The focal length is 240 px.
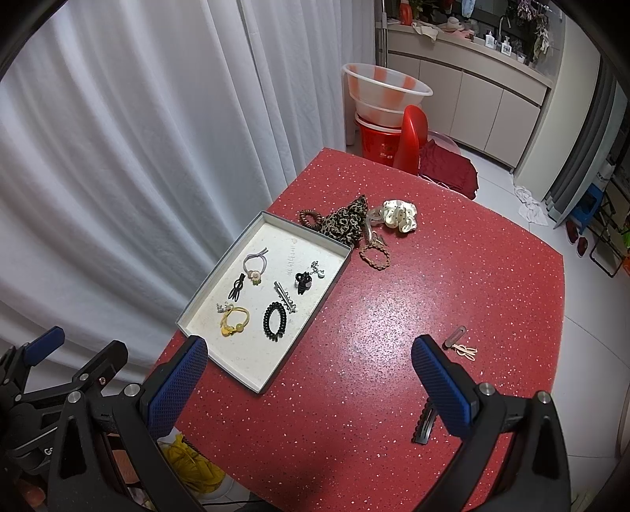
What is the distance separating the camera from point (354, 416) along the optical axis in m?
0.321

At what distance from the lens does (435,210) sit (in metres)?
0.488

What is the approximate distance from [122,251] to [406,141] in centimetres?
97.0

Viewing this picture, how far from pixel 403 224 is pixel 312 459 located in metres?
0.446

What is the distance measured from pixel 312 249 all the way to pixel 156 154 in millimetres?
414

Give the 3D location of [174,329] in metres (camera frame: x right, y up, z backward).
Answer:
(-0.474, -0.215, -0.744)

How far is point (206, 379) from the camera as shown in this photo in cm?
37.5

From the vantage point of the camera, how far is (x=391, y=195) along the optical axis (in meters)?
0.522

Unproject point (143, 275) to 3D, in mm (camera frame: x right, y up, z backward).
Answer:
(-415, -18, -506)

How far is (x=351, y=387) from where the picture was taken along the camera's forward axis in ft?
1.130

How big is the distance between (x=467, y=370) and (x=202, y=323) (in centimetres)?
49.2

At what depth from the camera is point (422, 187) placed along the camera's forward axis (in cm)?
52.5

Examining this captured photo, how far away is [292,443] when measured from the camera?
0.310 metres

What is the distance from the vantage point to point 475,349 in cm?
33.5

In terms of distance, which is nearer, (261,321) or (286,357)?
(286,357)

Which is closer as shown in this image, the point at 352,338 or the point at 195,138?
the point at 352,338

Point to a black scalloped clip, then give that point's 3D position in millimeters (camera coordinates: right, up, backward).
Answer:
(425, 425), at (184, -246, -288)

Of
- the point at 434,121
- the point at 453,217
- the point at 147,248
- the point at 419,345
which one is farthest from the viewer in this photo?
the point at 434,121
